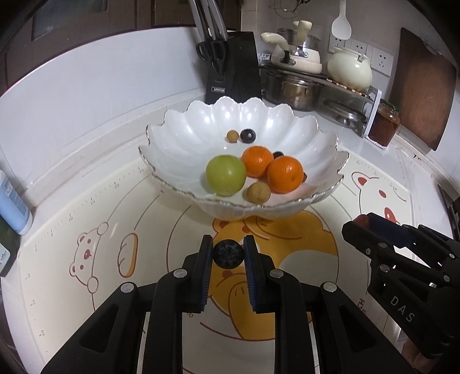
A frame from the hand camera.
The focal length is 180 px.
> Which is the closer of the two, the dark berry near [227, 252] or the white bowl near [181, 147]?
The dark berry is closer to the camera.
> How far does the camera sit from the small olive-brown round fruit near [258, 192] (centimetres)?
19.7 centimetres, roughly.
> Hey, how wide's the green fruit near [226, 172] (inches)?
Roughly 1.8 inches.
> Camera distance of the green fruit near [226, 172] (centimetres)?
Somewhere near 19.3 centimetres.
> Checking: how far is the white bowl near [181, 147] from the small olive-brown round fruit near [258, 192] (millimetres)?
Roughly 155 millimetres.
